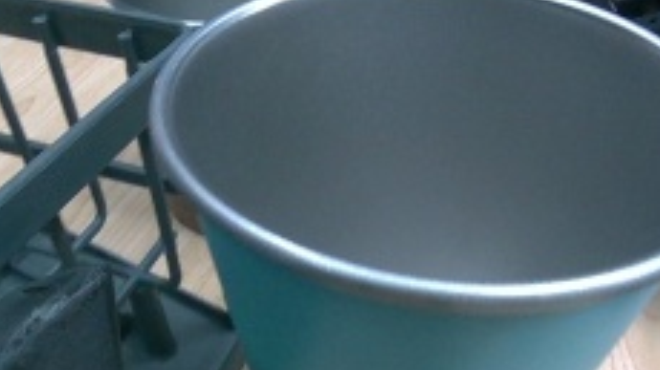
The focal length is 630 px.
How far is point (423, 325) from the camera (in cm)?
7.1
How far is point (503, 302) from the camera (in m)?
0.065
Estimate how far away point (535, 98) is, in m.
0.126
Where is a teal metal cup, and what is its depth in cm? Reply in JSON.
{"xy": [426, 285], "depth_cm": 6.6}
